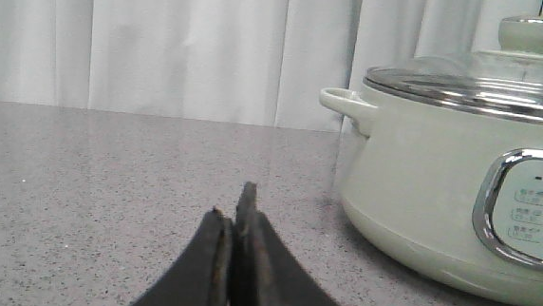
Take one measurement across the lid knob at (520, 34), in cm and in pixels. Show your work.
Actual span ≈ 2.6 cm
Edge pixels: (520, 15), (520, 50)
Span in pixels = 50 - 15 = 35 px
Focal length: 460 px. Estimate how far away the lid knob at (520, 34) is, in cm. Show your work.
Depth = focal length · actual span / span in pixels = 460 · 2.6 / 35 = 34.2 cm
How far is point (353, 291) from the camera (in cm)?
32.2
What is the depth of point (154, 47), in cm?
75.5
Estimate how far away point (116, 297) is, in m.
0.29
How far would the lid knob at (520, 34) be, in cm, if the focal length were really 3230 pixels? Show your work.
Depth = focal length · actual span / span in pixels = 3230 · 2.6 / 35 = 239.9 cm
